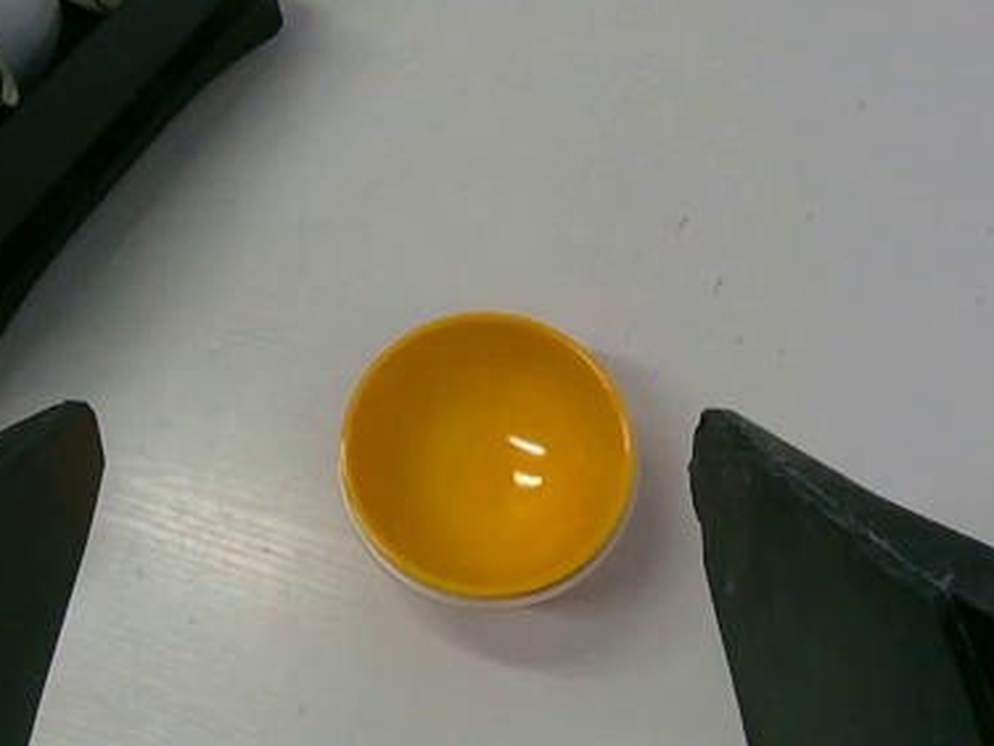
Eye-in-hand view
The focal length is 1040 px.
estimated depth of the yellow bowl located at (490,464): 436 mm
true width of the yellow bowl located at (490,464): 112 mm
